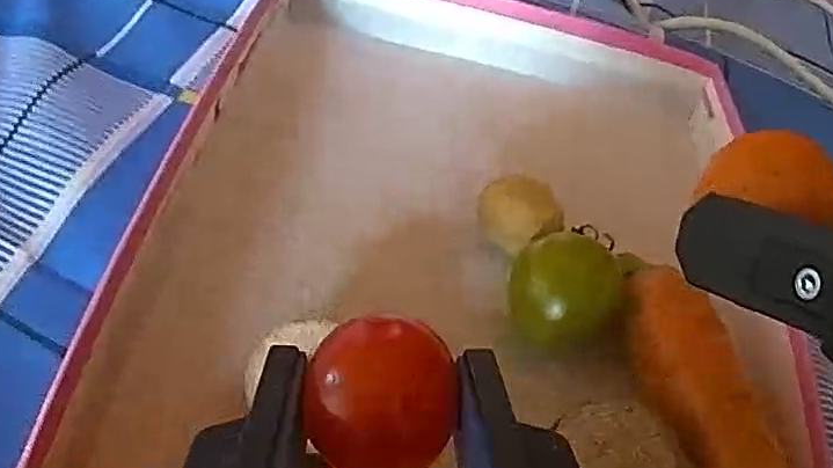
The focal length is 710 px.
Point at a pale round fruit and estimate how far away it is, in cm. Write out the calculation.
Position in the image: (519, 211)
Edge pixels: (481, 229), (553, 191)
Apparent size = √((553 − 481)² + (229 − 191)²) = 81 px
True size ≈ 2.5 cm
Distance = focal length × true size ÷ apparent size = 710 × 2.5 ÷ 81 = 21.9 cm
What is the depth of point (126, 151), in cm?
23.1
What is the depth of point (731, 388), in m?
0.162
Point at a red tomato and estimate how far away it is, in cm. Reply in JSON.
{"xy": [380, 400], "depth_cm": 10.4}
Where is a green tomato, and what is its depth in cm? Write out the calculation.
Position in the image: (563, 290)
Edge pixels: (566, 232), (566, 350)
Apparent size = 350 − 232 = 118 px
True size ≈ 3.3 cm
Distance = focal length × true size ÷ apparent size = 710 × 3.3 ÷ 118 = 19.9 cm
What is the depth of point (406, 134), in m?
0.253
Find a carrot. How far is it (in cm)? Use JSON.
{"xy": [702, 394], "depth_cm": 16.3}
